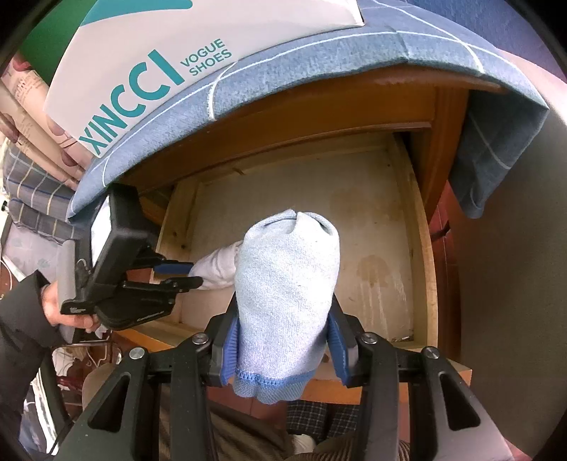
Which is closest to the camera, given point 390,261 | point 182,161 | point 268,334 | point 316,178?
point 268,334

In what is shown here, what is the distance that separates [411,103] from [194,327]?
37.1 cm

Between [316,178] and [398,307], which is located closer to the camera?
[398,307]

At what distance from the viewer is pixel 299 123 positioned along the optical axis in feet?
0.480

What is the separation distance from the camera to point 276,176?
13.40 inches

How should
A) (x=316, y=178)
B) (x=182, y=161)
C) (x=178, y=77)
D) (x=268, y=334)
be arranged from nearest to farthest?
(x=268, y=334)
(x=178, y=77)
(x=182, y=161)
(x=316, y=178)

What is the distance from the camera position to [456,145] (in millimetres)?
133

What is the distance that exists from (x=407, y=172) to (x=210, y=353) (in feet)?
0.751

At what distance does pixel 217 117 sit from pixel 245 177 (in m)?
0.287

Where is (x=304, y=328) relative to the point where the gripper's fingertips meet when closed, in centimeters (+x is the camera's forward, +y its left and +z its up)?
(-4.5, -0.7, 0.0)

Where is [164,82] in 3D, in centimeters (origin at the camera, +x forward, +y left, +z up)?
(10.8, 8.5, 11.2)

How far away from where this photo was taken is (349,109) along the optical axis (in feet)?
0.420

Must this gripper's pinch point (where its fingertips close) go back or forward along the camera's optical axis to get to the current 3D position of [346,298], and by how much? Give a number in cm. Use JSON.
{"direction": "forward", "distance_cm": 10.6}

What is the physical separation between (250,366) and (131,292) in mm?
121

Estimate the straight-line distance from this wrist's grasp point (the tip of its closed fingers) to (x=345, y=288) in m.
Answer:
0.133

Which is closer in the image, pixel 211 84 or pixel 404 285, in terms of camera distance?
pixel 211 84

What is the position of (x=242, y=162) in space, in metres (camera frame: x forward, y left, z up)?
(0.349, 0.069, 0.130)

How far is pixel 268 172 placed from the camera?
0.350 m

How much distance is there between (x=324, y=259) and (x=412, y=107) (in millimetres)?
129

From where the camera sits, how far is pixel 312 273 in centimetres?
8.7

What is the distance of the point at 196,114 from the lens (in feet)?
0.292

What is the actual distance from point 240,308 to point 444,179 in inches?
8.96

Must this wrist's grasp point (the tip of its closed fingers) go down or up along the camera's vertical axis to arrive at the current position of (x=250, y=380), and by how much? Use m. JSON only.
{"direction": "down", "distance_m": 0.027}

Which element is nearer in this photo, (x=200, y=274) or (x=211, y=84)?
(x=211, y=84)

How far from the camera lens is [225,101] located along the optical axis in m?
0.082

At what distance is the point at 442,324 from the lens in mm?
361

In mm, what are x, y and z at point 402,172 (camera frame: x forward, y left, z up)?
(210, -133, 75)
